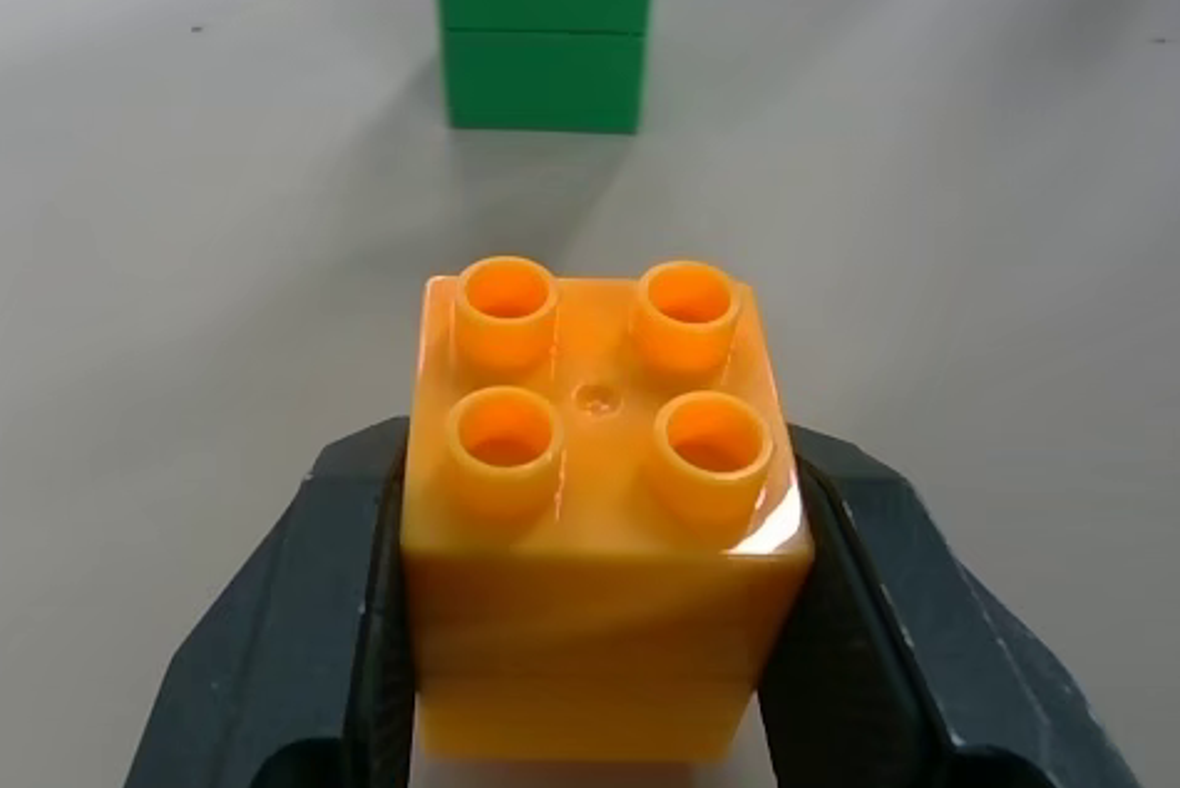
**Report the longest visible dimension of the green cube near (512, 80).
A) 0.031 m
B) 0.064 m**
A

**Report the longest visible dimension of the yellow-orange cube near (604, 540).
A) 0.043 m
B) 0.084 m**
A

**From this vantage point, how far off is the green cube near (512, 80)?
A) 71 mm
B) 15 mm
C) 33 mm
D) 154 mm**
D

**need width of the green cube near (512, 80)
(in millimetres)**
16 mm.

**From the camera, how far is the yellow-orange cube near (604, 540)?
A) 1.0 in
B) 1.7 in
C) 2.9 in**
C

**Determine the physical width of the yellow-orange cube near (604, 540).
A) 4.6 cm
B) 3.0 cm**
B

